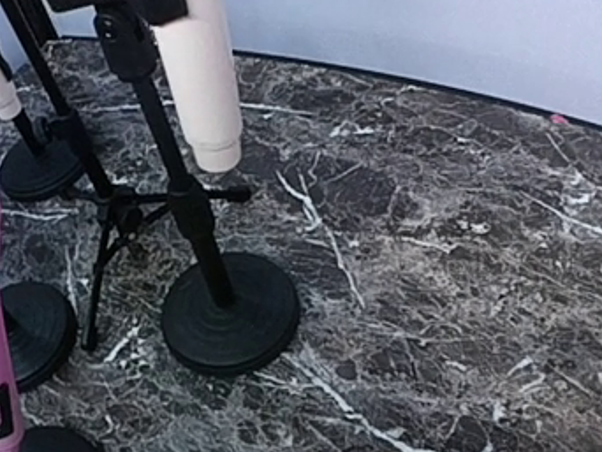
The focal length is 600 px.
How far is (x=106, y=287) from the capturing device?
1.649 ft

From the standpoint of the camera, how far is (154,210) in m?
0.525

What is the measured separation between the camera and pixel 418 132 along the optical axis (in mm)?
586

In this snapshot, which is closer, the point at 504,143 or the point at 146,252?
the point at 146,252

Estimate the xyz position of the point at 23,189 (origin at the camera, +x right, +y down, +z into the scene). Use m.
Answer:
(-0.289, -0.043, 0.587)

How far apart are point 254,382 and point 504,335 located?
0.628 ft

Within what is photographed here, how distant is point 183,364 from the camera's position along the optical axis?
1.448 ft

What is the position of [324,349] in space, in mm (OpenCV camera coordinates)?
(19, 91, 443)

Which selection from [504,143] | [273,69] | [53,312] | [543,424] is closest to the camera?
[543,424]

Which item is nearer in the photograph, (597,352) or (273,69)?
(597,352)

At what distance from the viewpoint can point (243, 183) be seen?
56.6cm

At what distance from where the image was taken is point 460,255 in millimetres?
486

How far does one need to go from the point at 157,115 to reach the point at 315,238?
231mm

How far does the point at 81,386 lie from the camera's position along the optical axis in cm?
44.1

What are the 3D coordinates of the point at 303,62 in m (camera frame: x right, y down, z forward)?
(0.007, -0.194, 0.704)

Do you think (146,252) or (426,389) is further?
(146,252)

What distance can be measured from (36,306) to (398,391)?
30.6 centimetres

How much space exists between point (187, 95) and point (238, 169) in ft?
0.996

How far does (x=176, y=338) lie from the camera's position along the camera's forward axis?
1.459ft

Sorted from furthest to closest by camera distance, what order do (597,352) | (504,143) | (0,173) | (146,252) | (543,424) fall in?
(0,173)
(504,143)
(146,252)
(597,352)
(543,424)

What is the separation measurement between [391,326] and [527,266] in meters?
0.127

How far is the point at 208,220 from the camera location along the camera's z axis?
1.232 ft

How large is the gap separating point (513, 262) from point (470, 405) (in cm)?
13.1
